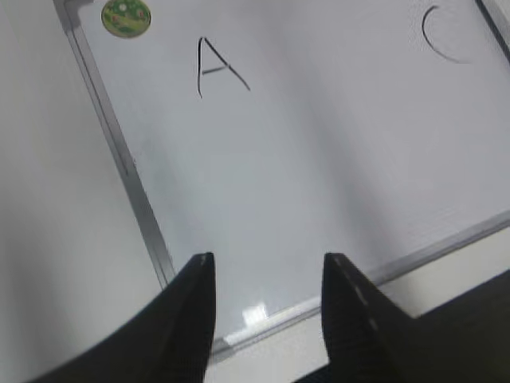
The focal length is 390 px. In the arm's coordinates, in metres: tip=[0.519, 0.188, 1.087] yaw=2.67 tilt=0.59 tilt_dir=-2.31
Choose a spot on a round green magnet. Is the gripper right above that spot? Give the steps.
Round green magnet: at (127, 15)
Going straight down, the gripper lands at: (206, 263)
Gap right in the image: about -0.104 m
Gap up in the image: about 0.286 m
Image right, in the arm's axes = (cos(yaw), sin(yaw)) = (cos(2.67), sin(2.67)) = (-0.891, 0.454)
Image up, in the arm's axes = (-sin(yaw), cos(yaw)) = (-0.454, -0.891)
Move = gap right * image right + gap up * image up = -0.104 * (-0.891, 0.454) + 0.286 * (-0.454, -0.891) = (-0.037, -0.302) m
New position = tip + move = (0.519, 0.188) + (-0.037, -0.302) = (0.482, -0.114) m
Distance to move = sqrt((-0.037)^2 + (-0.302)^2) = 0.304 m
Lined up (within 0.02 m)? 0.304 >= 0.02, so no
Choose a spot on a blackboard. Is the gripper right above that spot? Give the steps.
Blackboard: at (319, 176)
Going straight down, the gripper lands at: (206, 263)
Gap right in the image: about 0.130 m
Gap up in the image: about 0.103 m
Image right, in the arm's axes = (cos(yaw), sin(yaw)) = (cos(2.67), sin(2.67)) = (-0.891, 0.454)
Image up, in the arm's axes = (-sin(yaw), cos(yaw)) = (-0.454, -0.891)
Move = gap right * image right + gap up * image up = 0.130 * (-0.891, 0.454) + 0.103 * (-0.454, -0.891) = (-0.163, -0.033) m
New position = tip + move = (0.519, 0.188) + (-0.163, -0.033) = (0.356, 0.155) m
Distance to move = sqrt((-0.163)^2 + (-0.033)^2) = 0.166 m
Lined up (within 0.02 m)? 0.166 >= 0.02, so no
